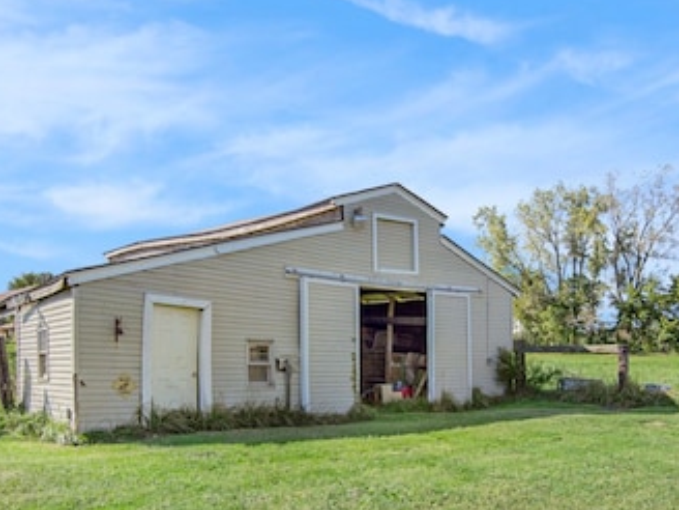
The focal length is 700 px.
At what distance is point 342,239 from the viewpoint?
1402 cm

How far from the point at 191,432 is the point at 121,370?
56.8 inches

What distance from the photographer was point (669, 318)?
1385 inches

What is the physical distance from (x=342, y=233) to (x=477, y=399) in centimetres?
496

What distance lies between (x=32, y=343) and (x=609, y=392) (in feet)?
37.9

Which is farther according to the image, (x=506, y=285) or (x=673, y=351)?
(x=673, y=351)

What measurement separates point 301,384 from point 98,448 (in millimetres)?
4365

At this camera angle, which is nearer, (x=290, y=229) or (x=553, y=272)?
(x=290, y=229)

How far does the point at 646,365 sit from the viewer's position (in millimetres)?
22617

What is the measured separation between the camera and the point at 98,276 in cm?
1067

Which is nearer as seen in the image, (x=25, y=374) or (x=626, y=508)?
(x=626, y=508)

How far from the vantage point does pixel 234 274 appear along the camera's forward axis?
12316mm

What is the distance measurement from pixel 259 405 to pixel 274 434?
201cm

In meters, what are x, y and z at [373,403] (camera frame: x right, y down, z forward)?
(0.76, 3.27, 15.13)

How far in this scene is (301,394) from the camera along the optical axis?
1283 cm

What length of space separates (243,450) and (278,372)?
4487 millimetres

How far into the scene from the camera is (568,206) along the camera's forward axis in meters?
38.7

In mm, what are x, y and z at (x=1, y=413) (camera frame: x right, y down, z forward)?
(-5713, 2703, 11912)

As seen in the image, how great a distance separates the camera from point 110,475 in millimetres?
6674

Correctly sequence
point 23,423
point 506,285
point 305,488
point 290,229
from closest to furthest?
point 305,488 < point 23,423 < point 290,229 < point 506,285

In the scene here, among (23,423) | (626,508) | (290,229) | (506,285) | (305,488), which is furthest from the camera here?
(506,285)

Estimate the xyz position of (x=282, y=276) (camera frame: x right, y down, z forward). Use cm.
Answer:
(-104, 43, 1300)

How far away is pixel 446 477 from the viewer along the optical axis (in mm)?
6354
